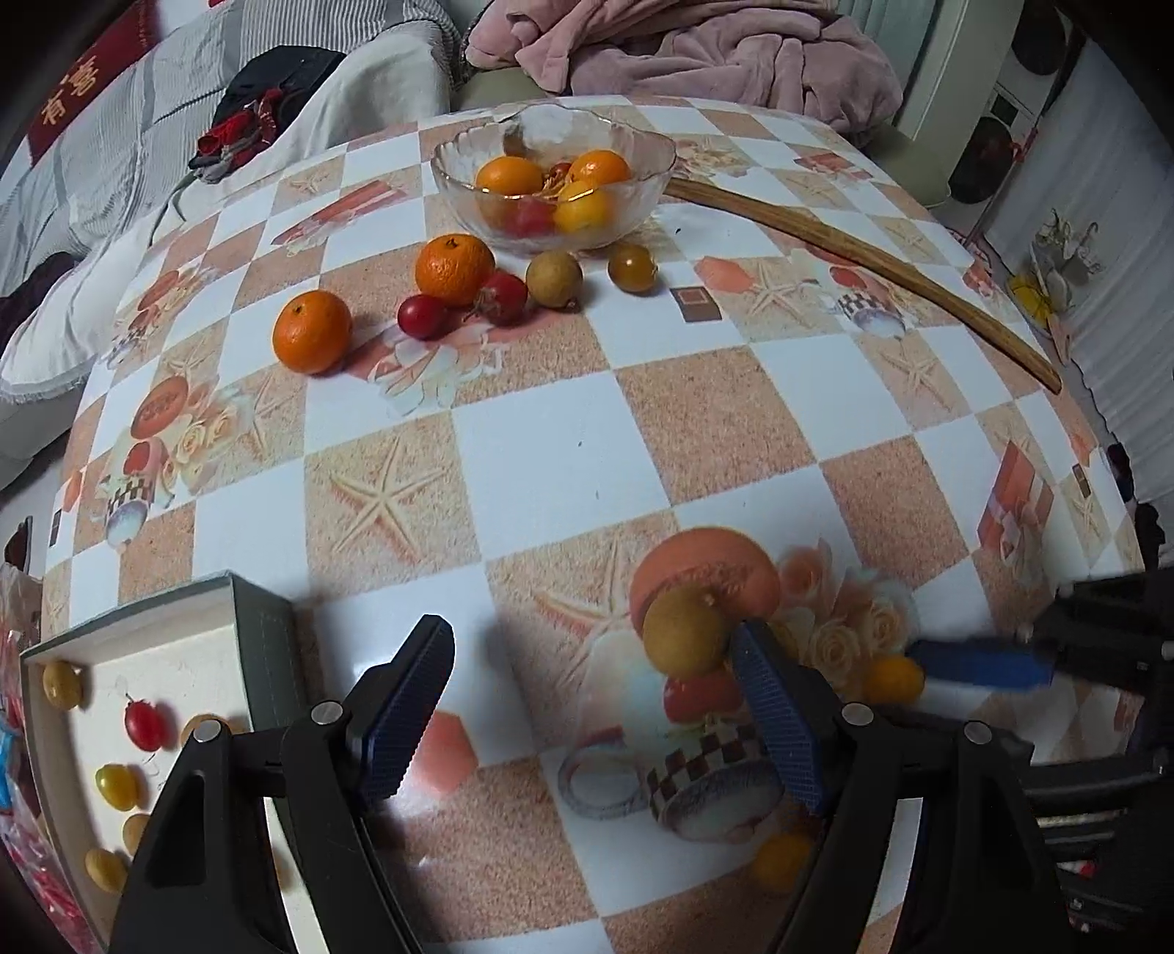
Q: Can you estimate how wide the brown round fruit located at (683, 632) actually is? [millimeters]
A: 25 mm
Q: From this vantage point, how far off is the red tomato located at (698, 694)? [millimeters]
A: 130 mm
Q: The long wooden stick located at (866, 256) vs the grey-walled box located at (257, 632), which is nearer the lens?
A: the grey-walled box
